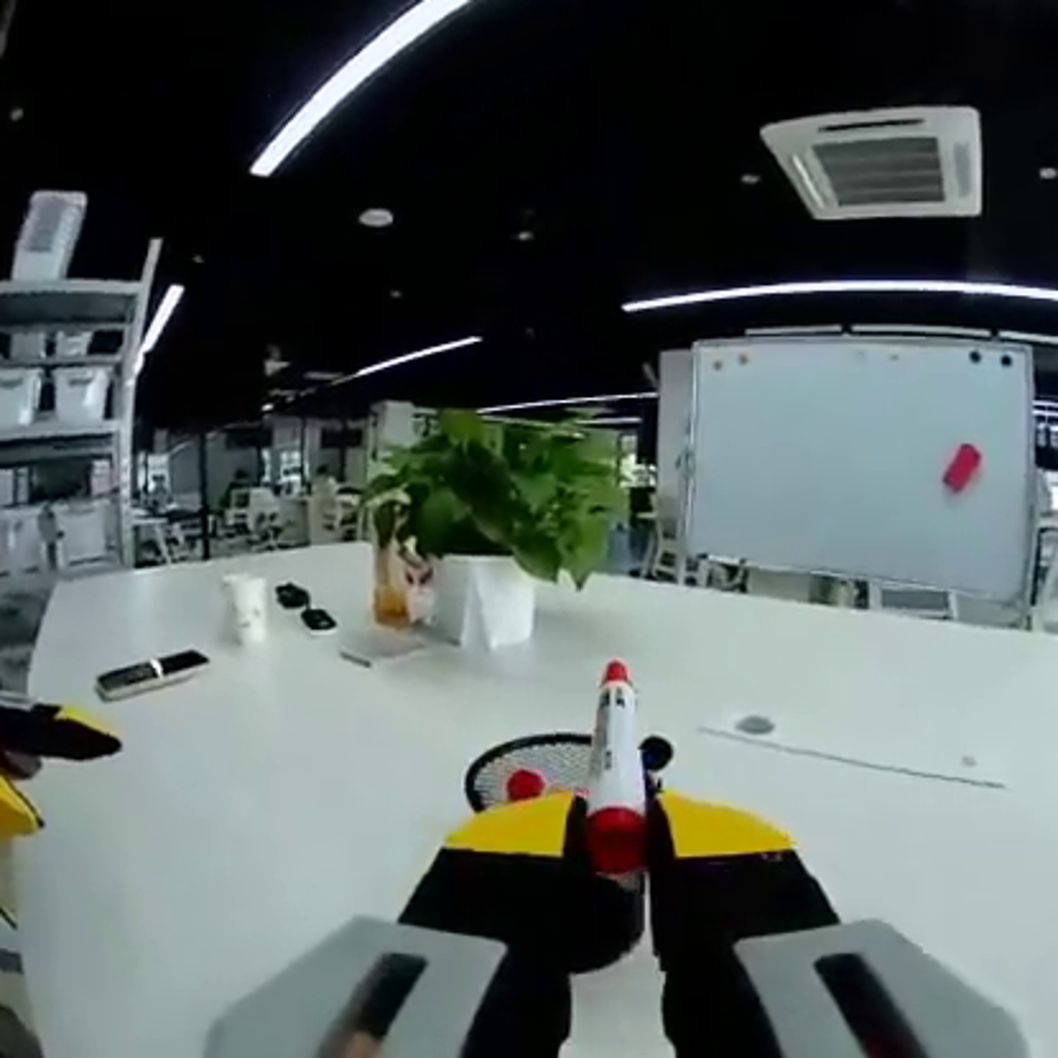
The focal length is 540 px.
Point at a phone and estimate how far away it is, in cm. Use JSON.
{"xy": [179, 666], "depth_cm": 51.6}
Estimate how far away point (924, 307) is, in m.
3.441
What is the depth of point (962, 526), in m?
1.016
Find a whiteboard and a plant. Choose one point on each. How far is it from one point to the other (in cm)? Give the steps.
Whiteboard: at (824, 437), depth ≈ 120.1 cm
Plant: at (485, 488), depth ≈ 65.3 cm
Difference in the image plane ≈ 72.7 cm
Depth difference = 120.1 - 65.3 = 54.8 cm
Distance = sqrt(difference in the image plane^2 + depth difference^2) = sqrt(72.7^2 + 54.8^2) = 91.0 cm
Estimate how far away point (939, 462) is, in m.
1.035
